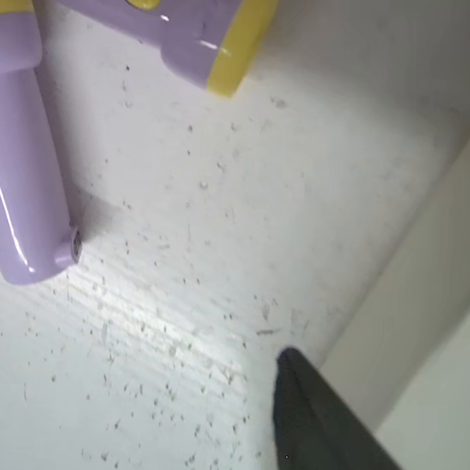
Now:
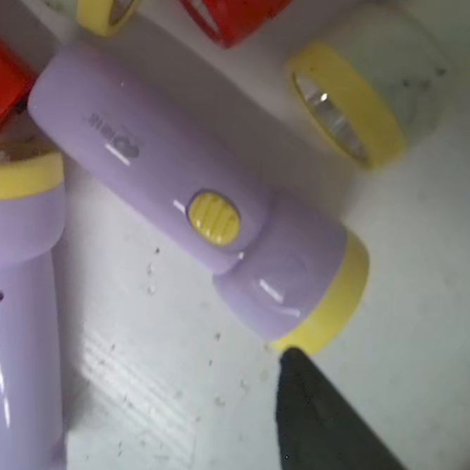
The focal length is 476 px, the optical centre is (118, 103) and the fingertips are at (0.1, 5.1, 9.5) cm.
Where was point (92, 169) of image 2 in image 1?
out of view
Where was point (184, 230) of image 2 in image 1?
[122, 11]
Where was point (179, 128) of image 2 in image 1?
out of view
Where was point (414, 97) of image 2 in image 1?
out of view
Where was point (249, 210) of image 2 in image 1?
out of view
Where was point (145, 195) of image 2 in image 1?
out of view
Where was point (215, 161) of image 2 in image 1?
out of view
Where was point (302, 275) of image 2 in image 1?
[213, 8]
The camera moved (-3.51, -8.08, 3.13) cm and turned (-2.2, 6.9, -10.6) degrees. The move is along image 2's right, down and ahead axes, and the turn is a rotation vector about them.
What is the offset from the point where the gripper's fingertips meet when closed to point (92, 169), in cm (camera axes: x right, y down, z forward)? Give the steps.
Same point in image 1: out of view, so can't triangulate
Depth by eye ~ 16.2 cm
Right of the camera = (x - centre x) * depth / focal length = (92 - 118) * 16.2 / 476 = -0.9 cm
Down from the camera = (y - centre y) * depth / focal length = (169 - 103) * 16.2 / 476 = 2.2 cm
Offset = (right, down, depth) - fingertips = (-0.9, 2.2, 16.2) - (0.1, 5.1, 9.5) = (-1.0, -2.9, 6.7) cm
Between the fingers? no
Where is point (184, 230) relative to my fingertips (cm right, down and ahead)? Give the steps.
Same point in image 1: (122, 11)
Lens distortion: small
Without the rotation = (122, 11) rotated by (2.2, -6.9, 10.6) degrees = (83, -11)
Disparity in y = -11 - 230 = -241 px
Pixels from centre = -11 - 103 = -114 px
Depth = (focal length * move down - pixels from centre * move ahead) / disparity = (476 * (-8.08) - (-114) * 3.13) / (-241) = (-3846.08 - (-356.82)) / (-241) = -3489.26 / (-241) = 14.5 cm
Right of the camera ~ 2.0 cm
Down from the camera ~ 3.6 cm
Offset = (right, down, depth) - fingertips = (2.0, 3.6, 14.5) - (0.1, 5.1, 9.5) = (1.9, -1.5, 5.0) cm
Between the fingers? no
